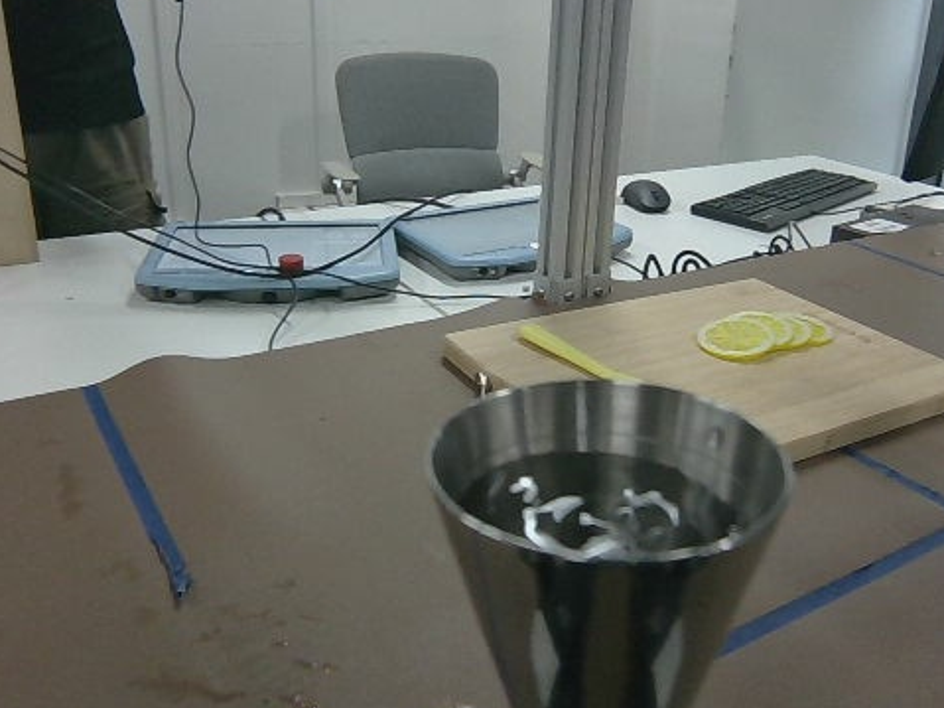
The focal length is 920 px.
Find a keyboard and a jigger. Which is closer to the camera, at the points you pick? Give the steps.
Keyboard: pixel (781, 200), depth ≈ 155.6 cm
Jigger: pixel (606, 628), depth ≈ 14.2 cm
Depths: 14.2 < 155.6
Answer: jigger
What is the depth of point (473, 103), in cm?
242.0
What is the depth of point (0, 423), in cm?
57.0
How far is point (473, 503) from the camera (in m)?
0.175
